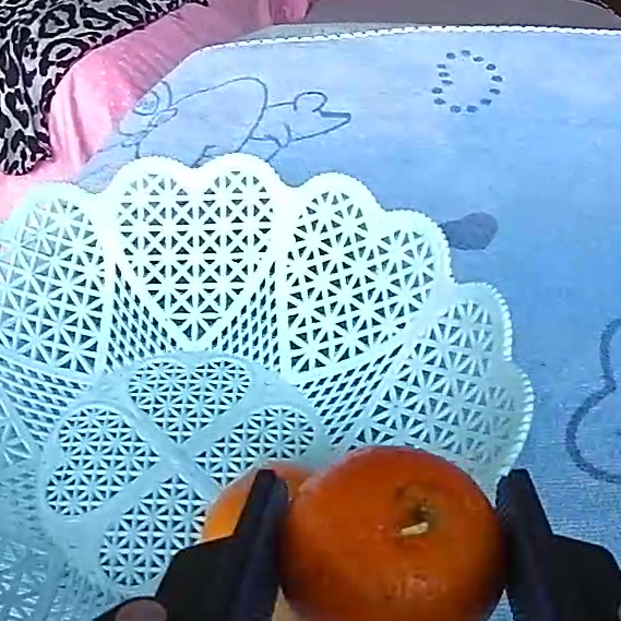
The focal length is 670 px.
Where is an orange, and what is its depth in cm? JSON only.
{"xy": [391, 560], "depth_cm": 9.4}
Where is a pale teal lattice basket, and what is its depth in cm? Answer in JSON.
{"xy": [45, 417], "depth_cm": 22.9}
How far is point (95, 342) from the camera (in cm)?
25.1
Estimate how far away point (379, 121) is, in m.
0.41
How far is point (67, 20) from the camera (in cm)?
95.0
